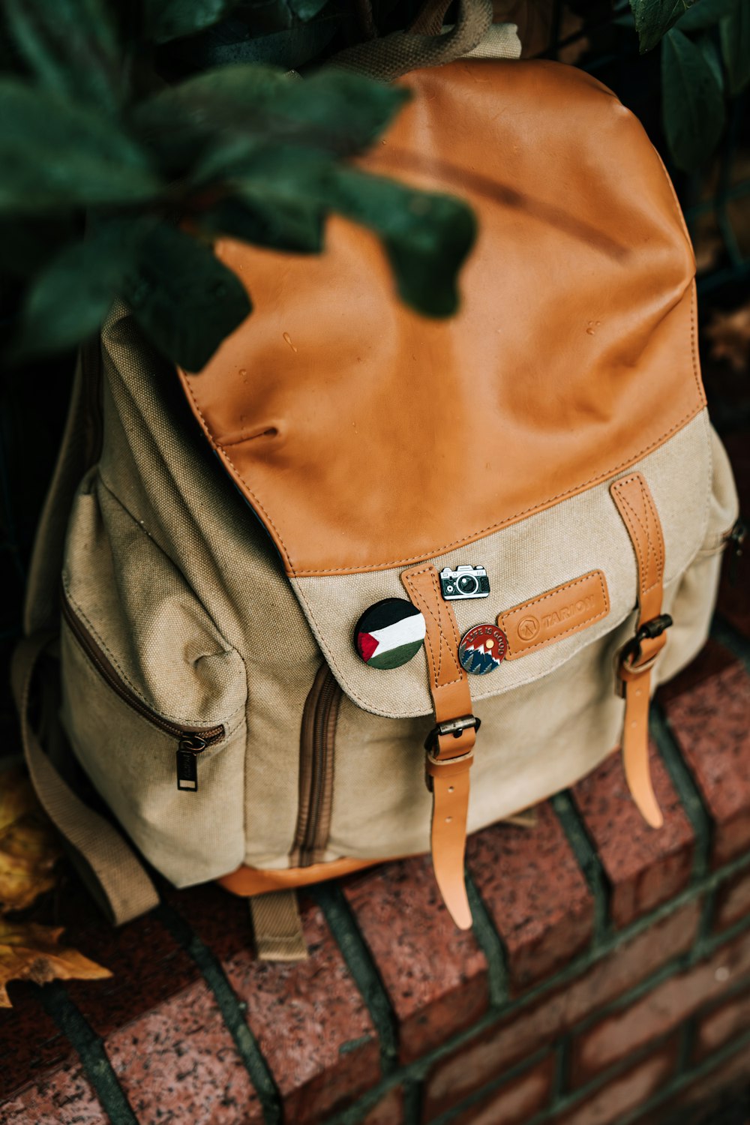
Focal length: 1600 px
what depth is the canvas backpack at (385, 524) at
728 mm.
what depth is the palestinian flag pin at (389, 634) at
724 mm.
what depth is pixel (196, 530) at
736 mm.
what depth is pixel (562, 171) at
744 mm.
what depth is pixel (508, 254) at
731 mm.
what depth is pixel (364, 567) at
728 mm.
